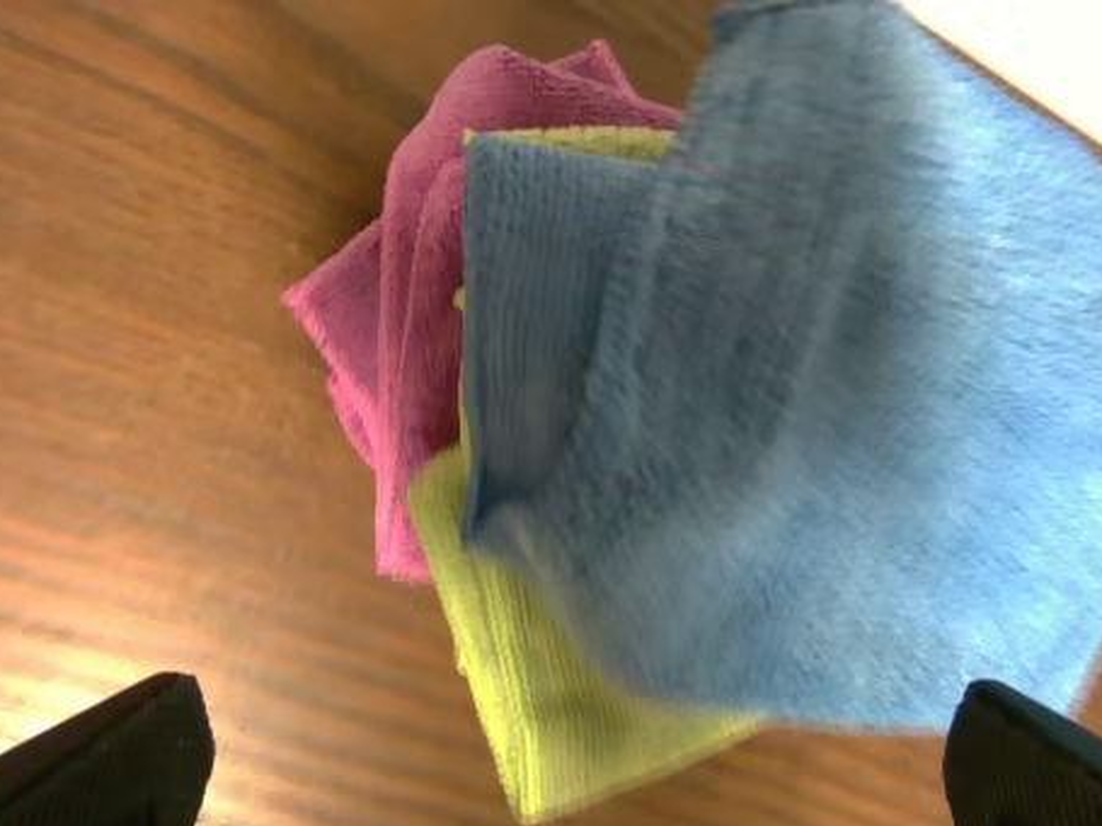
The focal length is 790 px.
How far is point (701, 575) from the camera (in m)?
0.144
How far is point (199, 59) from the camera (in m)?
0.220
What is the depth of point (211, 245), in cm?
22.3
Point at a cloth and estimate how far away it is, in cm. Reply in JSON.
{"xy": [863, 342], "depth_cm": 13.9}
